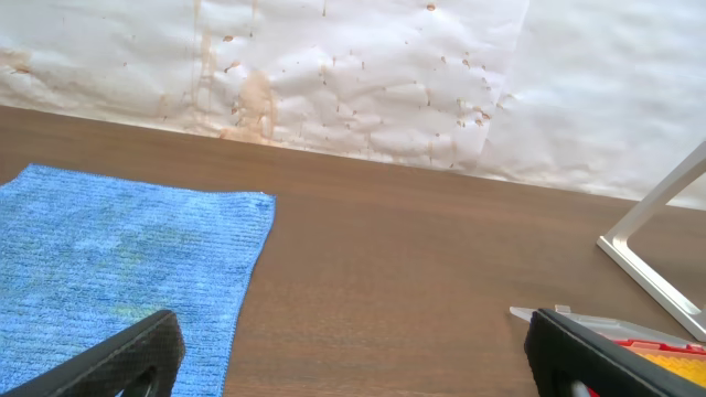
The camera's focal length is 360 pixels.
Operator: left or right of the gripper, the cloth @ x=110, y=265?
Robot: Left!
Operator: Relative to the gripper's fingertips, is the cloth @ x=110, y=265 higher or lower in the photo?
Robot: Higher.
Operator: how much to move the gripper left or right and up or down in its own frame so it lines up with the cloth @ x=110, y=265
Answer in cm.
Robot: Left: 22 centimetres and down: 12 centimetres.
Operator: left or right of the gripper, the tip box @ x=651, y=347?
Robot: Right!
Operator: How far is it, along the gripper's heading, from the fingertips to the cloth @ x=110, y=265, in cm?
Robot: Approximately 17 centimetres.
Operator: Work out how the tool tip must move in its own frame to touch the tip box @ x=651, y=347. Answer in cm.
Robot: Right: 22 centimetres, down: 14 centimetres and forward: 13 centimetres.
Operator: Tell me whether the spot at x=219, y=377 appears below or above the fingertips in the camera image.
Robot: Below.
